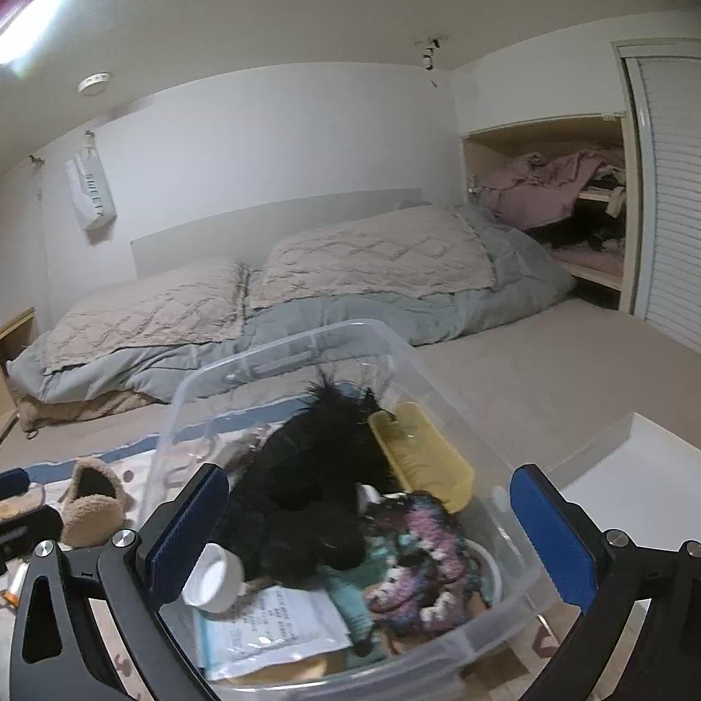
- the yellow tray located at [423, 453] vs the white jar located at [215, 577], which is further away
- the yellow tray
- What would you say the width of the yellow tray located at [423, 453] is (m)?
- approx. 0.053 m
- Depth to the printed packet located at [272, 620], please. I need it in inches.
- approx. 6.2 in
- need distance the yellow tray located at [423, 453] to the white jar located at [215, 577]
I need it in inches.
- approx. 7.6 in
